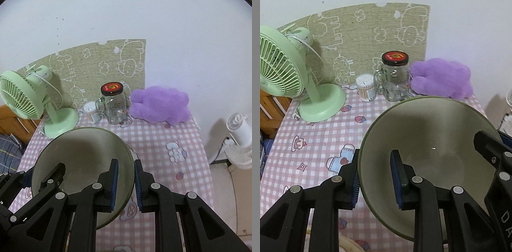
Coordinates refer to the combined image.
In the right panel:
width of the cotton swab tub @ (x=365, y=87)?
roughly 2.0 inches
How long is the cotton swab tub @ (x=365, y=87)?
About 3.4 inches, I think.
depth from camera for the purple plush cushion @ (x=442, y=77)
About 14.6 inches from the camera.
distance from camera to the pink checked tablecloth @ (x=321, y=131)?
About 14.7 inches from the camera.
